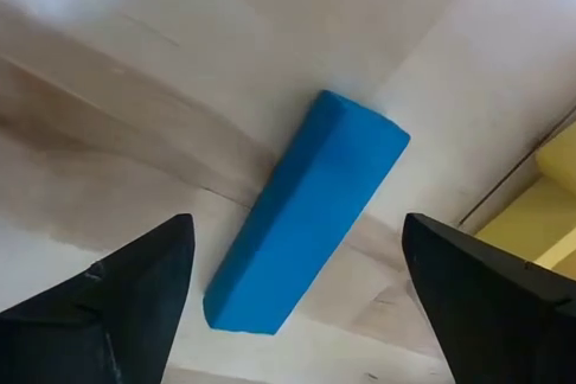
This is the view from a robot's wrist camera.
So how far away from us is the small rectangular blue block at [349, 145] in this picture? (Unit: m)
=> Approximately 0.114m.
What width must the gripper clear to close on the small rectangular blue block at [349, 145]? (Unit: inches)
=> I'd say 1.2in.
